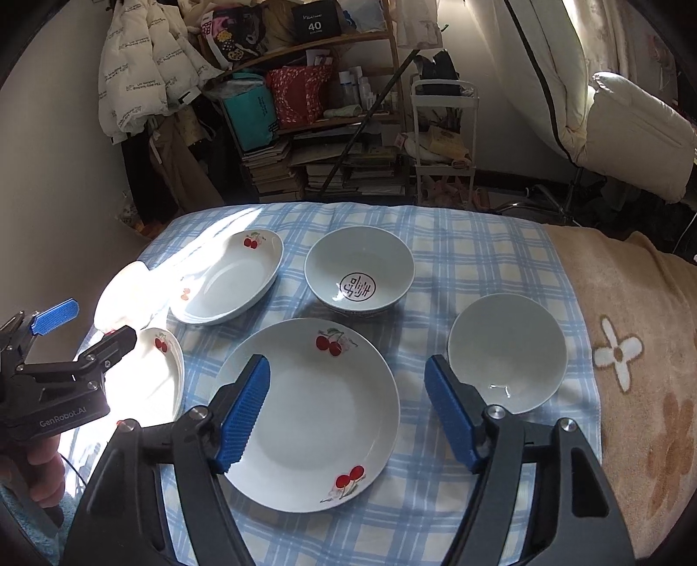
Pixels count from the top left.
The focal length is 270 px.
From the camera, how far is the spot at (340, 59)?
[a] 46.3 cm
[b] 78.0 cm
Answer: [b]
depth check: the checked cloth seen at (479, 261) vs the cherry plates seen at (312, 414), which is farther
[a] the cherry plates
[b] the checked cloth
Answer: [b]
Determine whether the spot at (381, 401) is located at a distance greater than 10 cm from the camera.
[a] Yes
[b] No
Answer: [a]
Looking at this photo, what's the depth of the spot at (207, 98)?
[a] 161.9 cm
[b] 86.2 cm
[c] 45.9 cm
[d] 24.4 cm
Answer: [b]
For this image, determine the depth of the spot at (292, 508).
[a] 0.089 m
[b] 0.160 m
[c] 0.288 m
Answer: [b]
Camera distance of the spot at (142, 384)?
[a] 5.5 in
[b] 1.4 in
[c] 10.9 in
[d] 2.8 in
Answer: [c]
